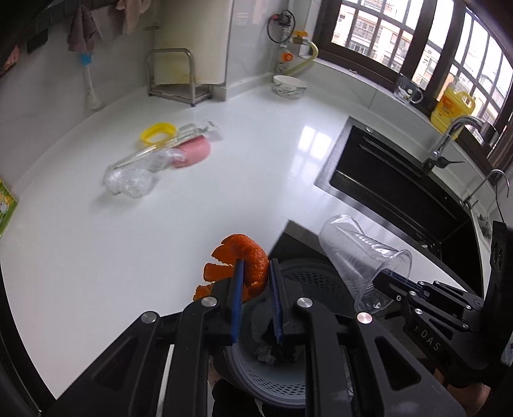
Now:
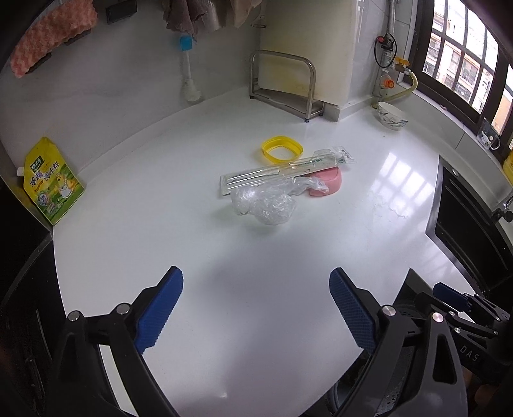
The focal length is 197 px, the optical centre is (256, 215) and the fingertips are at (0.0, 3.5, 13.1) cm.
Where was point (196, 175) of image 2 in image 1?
[90, 170]
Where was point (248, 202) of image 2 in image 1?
[115, 181]
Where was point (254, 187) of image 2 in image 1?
[122, 168]
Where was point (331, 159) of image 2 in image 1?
[194, 131]
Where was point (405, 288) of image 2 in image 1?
[287, 241]
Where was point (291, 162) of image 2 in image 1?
[163, 142]
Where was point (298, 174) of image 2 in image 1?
[161, 150]
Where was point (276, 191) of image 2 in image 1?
[135, 166]
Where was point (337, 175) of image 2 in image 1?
[202, 145]
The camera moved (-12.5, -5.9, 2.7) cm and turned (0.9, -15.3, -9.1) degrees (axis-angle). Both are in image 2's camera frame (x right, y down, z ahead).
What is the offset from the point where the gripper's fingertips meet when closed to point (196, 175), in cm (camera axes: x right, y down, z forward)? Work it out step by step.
In image 1: (90, 170)
Lens distortion: too large to triangulate
Estimated depth ≈ 33.6 cm
Right of the camera ≈ -10.9 cm
Down from the camera ≈ -7.2 cm
Offset = (right, down, depth) - fingertips = (-10.9, -7.2, 33.6) - (0.0, 3.5, 13.1) = (-10.9, -10.7, 20.5) cm
Would closing now pinch that exact spot? no
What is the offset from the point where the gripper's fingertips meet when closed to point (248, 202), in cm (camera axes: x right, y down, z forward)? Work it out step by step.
In image 1: (115, 181)
Lens distortion: too large to triangulate
Estimated depth ≈ 26.7 cm
Right of the camera = (x - centre x) * depth / focal length = (248 - 256) * 26.7 / 197 = -1.1 cm
Down from the camera = (y - centre y) * depth / focal length = (202 - 215) * 26.7 / 197 = -1.8 cm
Offset = (right, down, depth) - fingertips = (-1.1, -1.8, 26.7) - (0.0, 3.5, 13.1) = (-1.1, -5.3, 13.6) cm
Would closing now pinch that exact spot? no
